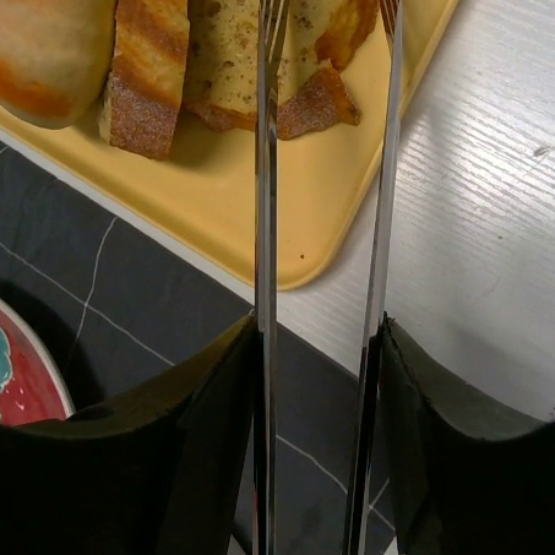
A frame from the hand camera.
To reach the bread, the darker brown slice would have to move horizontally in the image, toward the right.
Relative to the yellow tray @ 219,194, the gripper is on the right.
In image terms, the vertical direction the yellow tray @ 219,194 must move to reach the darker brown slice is up.
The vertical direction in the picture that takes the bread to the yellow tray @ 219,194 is down.
